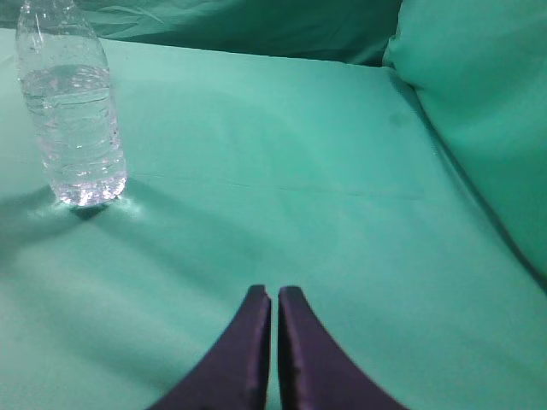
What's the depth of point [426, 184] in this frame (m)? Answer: 0.403 metres from the camera.
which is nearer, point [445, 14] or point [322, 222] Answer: Closer: point [322, 222]
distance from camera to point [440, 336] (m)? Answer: 0.272 metres or so.
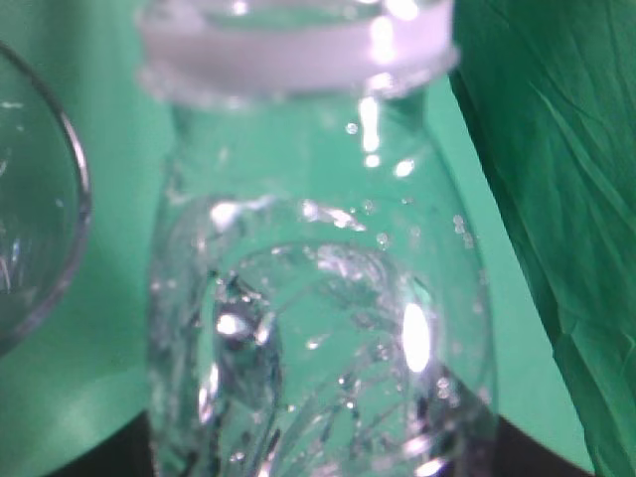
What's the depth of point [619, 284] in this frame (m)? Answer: 0.348 metres from the camera.
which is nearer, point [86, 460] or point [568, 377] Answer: Closer: point [86, 460]
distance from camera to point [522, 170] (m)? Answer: 0.390 metres or so.
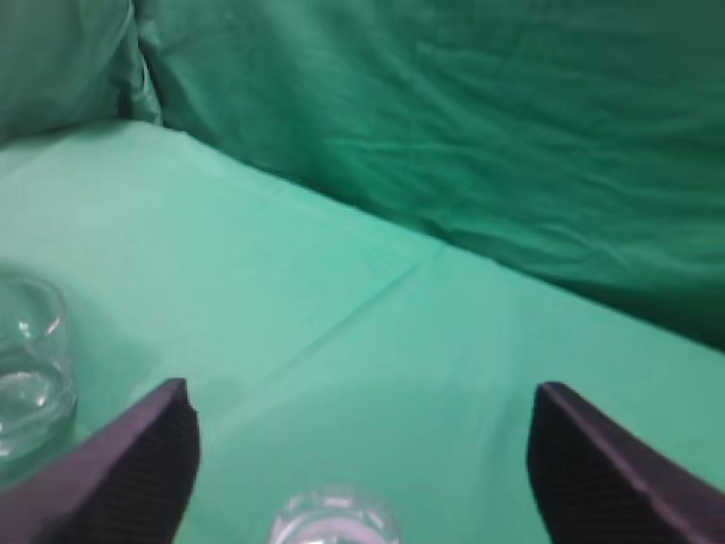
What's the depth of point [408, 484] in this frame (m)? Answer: 0.323 metres from the camera.
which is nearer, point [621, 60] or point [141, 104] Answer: Closer: point [621, 60]
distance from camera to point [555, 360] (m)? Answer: 0.420 metres or so.
